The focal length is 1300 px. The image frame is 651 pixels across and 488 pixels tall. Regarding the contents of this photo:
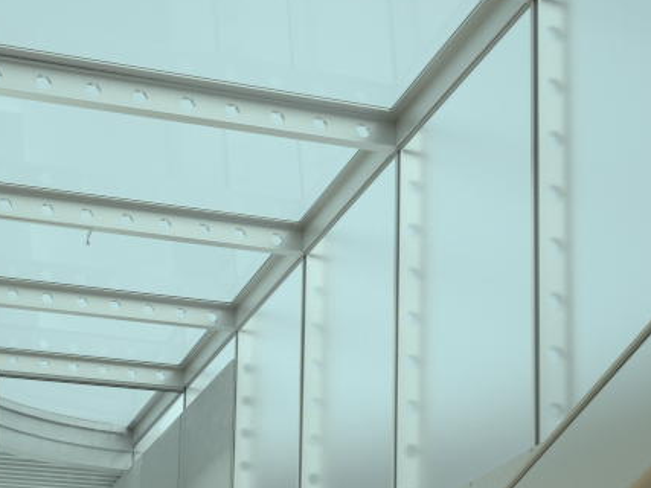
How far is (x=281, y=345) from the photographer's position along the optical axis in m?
10.9

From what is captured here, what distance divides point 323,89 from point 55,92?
67.0 inches

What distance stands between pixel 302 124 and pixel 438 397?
2147mm

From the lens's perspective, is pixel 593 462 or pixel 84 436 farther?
pixel 84 436

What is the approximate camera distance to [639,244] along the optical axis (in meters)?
6.29

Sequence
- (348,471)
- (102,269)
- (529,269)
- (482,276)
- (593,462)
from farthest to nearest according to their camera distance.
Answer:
(102,269)
(348,471)
(482,276)
(529,269)
(593,462)

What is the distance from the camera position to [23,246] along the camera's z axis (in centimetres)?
1089

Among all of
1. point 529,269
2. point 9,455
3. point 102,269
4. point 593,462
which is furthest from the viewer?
point 9,455

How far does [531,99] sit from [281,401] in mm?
3866

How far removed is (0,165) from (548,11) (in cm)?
402

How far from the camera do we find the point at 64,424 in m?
12.9

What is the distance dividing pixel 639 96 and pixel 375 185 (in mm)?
3162

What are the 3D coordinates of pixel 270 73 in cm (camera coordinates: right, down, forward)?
(-35, -99, 881)

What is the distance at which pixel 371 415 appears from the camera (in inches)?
348

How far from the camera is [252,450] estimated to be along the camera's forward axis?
11.1 m

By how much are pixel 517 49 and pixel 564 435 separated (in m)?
4.70

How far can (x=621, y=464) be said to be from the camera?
10.5 feet

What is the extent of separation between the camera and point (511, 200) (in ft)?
24.9

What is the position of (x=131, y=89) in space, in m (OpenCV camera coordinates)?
(-1.20, -0.90, 8.70)

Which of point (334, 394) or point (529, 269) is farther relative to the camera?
point (334, 394)

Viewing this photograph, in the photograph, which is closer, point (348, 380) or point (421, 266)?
point (421, 266)

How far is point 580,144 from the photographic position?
702cm

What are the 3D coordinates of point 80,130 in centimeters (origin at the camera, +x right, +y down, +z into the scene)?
(-164, -72, 930)
